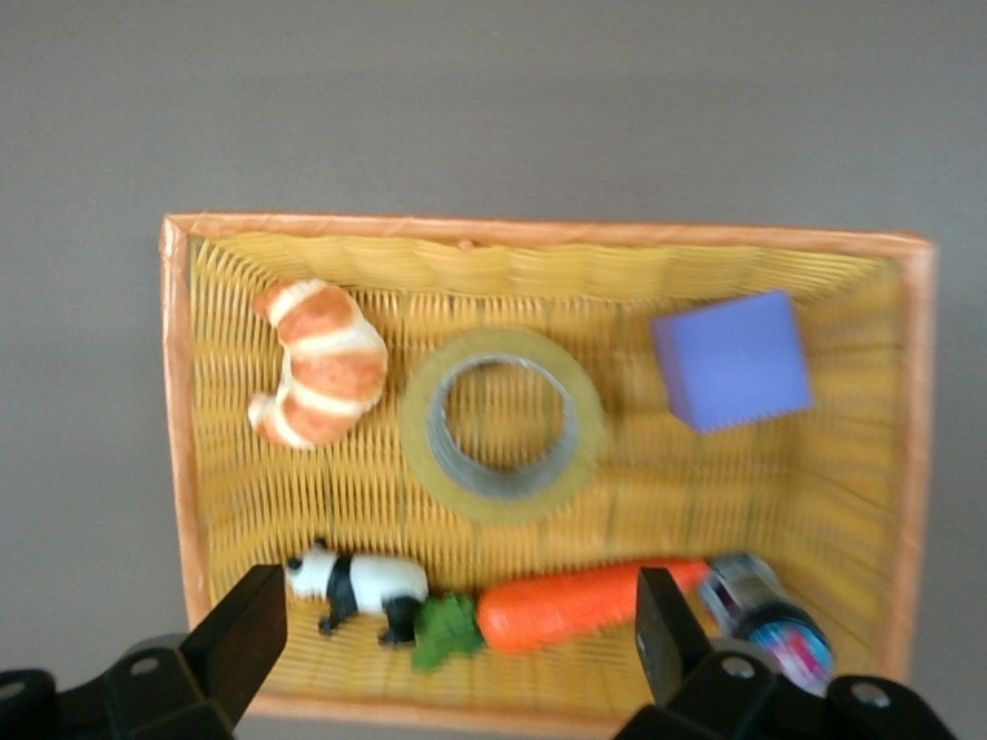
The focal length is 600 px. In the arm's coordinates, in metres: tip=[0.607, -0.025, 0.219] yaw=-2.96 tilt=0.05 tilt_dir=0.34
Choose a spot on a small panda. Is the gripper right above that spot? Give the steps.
Small panda: at (358, 585)
Spot straight below the gripper: (501, 441)
Gap right in the image ~ -0.087 m
Gap up in the image ~ -0.082 m
Image right, in the arm's axes = (cos(yaw), sin(yaw)) = (cos(-2.96), sin(-2.96)) = (-0.984, -0.181)
Image up, in the arm's axes = (-sin(yaw), cos(yaw)) = (0.181, -0.984)
Move = gap right * image right + gap up * image up = -0.087 * (-0.984, -0.181) + (-0.082) * (0.181, -0.984) = (0.071, 0.096) m
Goal = tip + move = (0.607, -0.025) + (0.071, 0.096) = (0.678, 0.071) m
Distance to move = sqrt(0.071**2 + 0.096**2) = 0.119 m
Lined up (within 0.02 m)? 0.119 >= 0.02, so no
